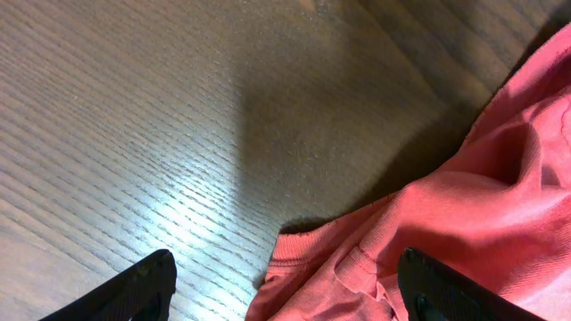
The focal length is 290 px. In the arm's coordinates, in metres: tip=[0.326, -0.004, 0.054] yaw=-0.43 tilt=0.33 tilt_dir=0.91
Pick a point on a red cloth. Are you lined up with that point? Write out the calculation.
Red cloth: pixel (480, 214)
Where the gripper would land: (276, 205)
Error right in the picture: about 0.095 m
Error up in the picture: about 0.005 m (as if seen from straight overhead; perspective puts the point's pixel below the landing spot)
Picture right, in the arm's axes = (cos(yaw), sin(yaw)) = (cos(-0.43), sin(-0.43)) = (0.909, -0.417)
Picture up, in the arm's axes = (-sin(yaw), cos(yaw)) = (0.417, 0.909)
Move = error right * picture right + error up * picture up = 0.095 * (0.909, -0.417) + 0.005 * (0.417, 0.909) = (0.088, -0.035) m
New position = tip + move = (0.326, -0.004) + (0.088, -0.035) = (0.414, -0.039) m
Distance to move = sqrt(0.088^2 + (-0.035)^2) = 0.095 m
Lined up (within 0.02 m)? 0.095 >= 0.02, so no
